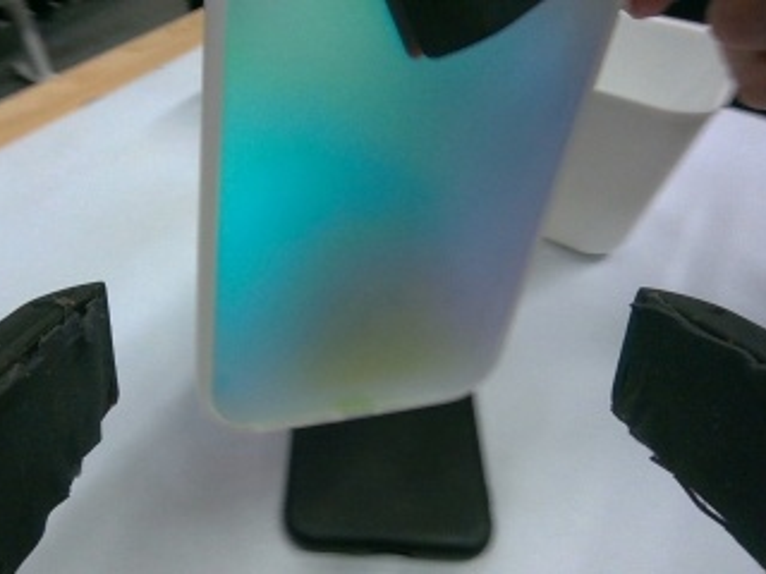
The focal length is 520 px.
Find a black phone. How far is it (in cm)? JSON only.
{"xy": [388, 491], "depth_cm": 19.5}
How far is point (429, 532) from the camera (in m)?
0.186
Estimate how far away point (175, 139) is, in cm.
36.7
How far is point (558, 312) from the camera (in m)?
0.266
